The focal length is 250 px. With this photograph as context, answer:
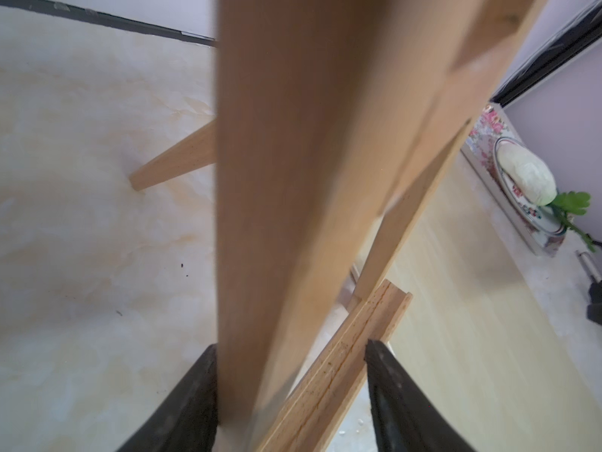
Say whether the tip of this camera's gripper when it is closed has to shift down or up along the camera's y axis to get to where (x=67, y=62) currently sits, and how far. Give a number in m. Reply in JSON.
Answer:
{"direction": "up", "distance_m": 0.193}

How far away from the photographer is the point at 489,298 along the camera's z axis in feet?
1.177

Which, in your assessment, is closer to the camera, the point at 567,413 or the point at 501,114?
the point at 567,413

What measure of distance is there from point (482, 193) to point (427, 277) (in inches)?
9.73

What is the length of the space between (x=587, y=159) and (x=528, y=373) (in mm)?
570

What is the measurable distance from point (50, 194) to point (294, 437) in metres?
0.238

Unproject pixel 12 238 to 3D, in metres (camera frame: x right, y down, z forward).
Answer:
(-0.201, 0.008, 0.168)

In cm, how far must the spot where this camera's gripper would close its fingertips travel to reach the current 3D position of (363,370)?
11.1

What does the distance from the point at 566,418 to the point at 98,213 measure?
0.564m

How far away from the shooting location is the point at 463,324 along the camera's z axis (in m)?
0.319

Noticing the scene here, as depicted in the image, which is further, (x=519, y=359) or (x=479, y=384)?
(x=519, y=359)

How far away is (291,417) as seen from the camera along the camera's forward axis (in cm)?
15.9

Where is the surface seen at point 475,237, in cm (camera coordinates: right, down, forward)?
(26.7, 1.5, 39.9)

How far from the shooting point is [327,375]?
0.586 feet

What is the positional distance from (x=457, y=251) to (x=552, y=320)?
19.8 cm

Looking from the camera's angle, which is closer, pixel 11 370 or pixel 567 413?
pixel 11 370

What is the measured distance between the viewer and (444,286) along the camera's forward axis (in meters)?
0.330

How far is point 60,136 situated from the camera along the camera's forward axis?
7.97 inches

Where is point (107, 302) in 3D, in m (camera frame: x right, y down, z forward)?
(-0.140, 0.052, 0.179)

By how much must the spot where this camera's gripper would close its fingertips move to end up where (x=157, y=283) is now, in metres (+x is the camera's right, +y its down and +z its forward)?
(-0.110, -0.005, 0.100)

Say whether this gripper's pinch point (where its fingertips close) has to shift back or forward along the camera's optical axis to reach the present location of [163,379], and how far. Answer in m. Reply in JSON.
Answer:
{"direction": "forward", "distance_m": 0.081}

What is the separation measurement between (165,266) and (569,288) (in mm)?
642

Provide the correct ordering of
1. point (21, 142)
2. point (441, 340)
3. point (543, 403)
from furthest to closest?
point (543, 403) → point (441, 340) → point (21, 142)

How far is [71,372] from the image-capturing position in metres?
0.159

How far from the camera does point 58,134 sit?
0.664 feet

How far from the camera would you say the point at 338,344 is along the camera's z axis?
193mm

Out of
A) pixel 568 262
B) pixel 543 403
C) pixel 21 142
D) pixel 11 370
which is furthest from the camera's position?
pixel 568 262
